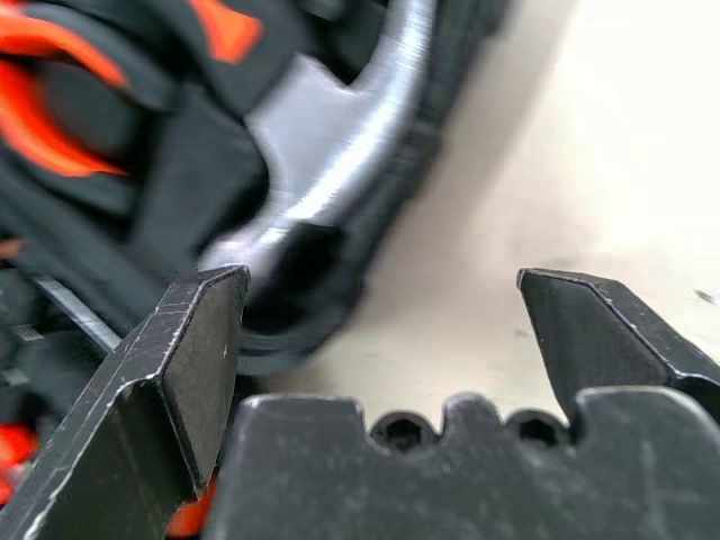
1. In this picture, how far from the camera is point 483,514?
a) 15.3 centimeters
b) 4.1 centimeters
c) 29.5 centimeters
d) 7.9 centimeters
b
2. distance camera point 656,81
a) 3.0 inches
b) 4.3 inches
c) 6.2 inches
b
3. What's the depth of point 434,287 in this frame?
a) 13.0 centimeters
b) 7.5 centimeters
a
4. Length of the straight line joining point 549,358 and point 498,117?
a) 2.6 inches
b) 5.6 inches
a
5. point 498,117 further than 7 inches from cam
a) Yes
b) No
b
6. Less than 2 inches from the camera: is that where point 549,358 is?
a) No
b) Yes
a
